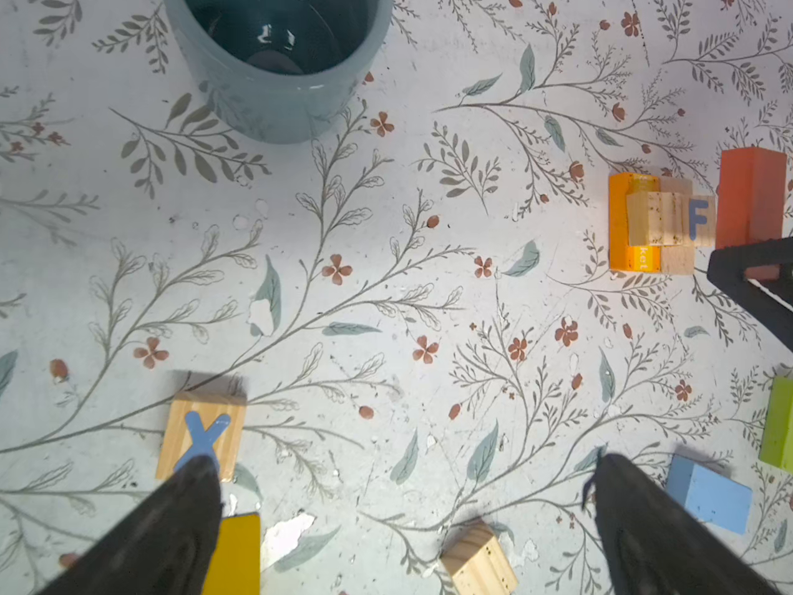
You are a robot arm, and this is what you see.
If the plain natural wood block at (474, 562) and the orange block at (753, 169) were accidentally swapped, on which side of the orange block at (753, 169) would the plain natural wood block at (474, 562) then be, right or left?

right

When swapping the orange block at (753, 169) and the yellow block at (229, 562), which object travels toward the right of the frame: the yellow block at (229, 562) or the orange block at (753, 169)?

the yellow block

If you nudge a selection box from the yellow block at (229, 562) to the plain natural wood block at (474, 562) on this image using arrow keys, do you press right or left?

right

